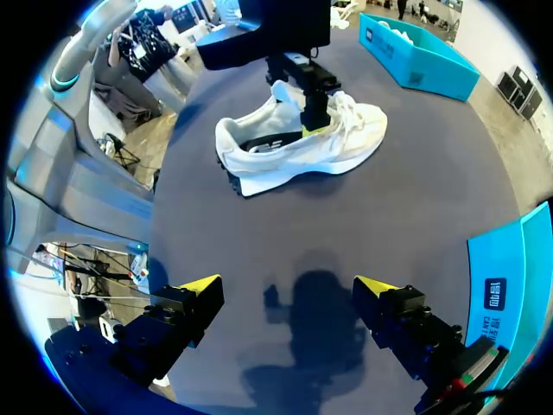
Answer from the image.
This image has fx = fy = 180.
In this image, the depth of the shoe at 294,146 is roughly 218 millimeters.
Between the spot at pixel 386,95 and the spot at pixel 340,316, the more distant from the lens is the spot at pixel 386,95.
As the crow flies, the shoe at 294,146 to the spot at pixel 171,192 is 290 millimeters.
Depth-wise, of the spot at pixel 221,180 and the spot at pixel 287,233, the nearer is the spot at pixel 287,233.
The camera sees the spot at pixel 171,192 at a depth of 336 millimeters.
